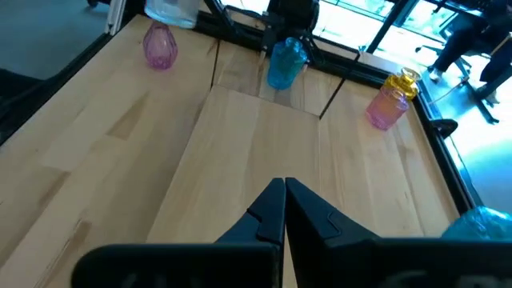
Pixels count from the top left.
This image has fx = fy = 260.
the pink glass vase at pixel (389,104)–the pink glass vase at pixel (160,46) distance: 467mm.
